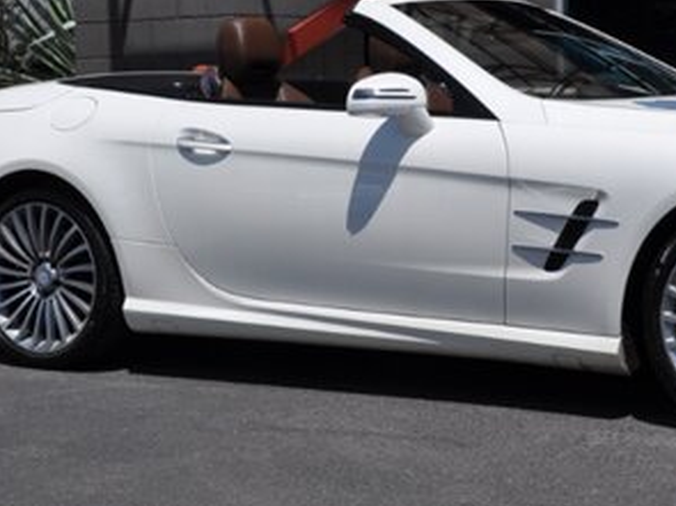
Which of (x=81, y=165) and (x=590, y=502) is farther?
(x=81, y=165)

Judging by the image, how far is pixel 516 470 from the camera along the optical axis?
16.5 feet

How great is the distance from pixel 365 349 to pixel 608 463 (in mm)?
1487

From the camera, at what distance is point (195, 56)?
11.7m

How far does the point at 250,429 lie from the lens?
5.74 metres

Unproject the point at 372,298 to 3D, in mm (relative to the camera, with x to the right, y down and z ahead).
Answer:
(124, 162, 5976)

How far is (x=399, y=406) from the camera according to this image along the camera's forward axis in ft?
19.6

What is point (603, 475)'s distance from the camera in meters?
4.91

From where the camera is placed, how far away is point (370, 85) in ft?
18.8

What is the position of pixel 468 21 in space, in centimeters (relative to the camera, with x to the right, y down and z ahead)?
(49, -88, 633)

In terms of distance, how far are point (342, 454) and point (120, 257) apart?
5.35 ft

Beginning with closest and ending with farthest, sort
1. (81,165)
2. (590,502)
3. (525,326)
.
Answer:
1. (590,502)
2. (525,326)
3. (81,165)

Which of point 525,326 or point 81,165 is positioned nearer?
point 525,326

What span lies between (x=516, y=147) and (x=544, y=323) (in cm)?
60

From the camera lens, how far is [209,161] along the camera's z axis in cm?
635

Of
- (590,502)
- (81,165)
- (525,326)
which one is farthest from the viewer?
(81,165)

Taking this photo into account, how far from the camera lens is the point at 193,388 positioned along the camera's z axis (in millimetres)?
6496

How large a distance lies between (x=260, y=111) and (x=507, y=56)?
957mm

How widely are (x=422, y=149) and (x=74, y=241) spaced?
1649 mm

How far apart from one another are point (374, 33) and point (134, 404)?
161 cm

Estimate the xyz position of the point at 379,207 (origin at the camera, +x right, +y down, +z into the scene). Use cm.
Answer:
(15, -16, 591)

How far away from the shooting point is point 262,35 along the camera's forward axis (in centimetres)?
662
